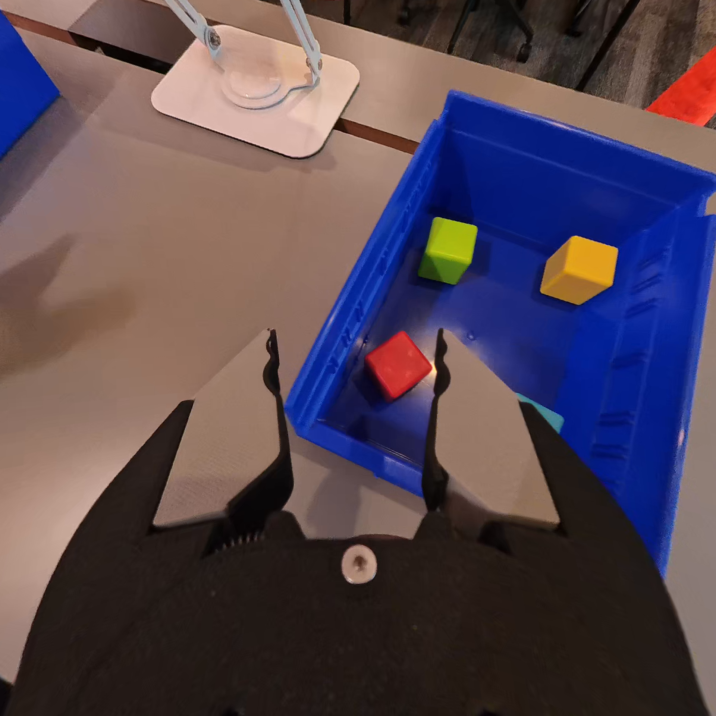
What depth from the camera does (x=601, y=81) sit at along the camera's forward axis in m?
1.446

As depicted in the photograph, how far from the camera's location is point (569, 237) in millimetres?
300

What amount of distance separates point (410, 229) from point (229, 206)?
203mm

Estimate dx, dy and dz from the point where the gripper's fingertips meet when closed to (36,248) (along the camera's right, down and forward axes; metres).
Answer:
(-0.338, -0.101, 0.163)

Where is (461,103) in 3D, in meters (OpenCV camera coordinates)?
(0.083, -0.205, 0.242)

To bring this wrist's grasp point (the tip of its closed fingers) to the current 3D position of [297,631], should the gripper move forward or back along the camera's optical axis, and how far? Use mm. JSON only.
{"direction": "back", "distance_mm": 110}

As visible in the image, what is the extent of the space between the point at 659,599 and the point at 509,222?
0.336 m

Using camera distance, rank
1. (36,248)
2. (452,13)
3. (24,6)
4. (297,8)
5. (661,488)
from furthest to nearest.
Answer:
(452,13) → (24,6) → (36,248) → (297,8) → (661,488)

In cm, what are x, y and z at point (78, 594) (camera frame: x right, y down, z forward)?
(-4.6, 3.9, 4.9)

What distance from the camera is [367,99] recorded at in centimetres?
37.5

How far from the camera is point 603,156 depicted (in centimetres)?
23.5

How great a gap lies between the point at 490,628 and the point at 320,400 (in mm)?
186

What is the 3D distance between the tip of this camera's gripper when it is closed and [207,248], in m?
0.251

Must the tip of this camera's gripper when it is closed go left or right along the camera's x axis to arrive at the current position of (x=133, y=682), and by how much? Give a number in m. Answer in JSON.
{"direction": "left", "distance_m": 0.028}

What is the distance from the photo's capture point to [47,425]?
0.268 m

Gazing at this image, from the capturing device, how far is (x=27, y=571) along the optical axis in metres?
0.238

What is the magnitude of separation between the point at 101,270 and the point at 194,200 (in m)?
0.121

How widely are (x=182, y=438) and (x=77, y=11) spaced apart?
0.695 m

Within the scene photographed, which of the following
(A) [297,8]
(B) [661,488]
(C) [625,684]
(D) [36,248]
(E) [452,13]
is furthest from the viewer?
(E) [452,13]

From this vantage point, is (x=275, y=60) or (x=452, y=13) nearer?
(x=275, y=60)

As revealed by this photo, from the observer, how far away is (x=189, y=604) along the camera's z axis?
45 millimetres

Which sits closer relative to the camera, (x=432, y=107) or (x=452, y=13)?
(x=432, y=107)

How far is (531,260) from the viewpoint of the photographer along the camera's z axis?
0.314 meters

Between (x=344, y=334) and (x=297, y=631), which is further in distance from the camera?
(x=344, y=334)

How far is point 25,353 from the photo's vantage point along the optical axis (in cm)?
28.5

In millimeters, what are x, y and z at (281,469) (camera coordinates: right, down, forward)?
(-18, 26, 71)

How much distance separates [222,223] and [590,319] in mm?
383
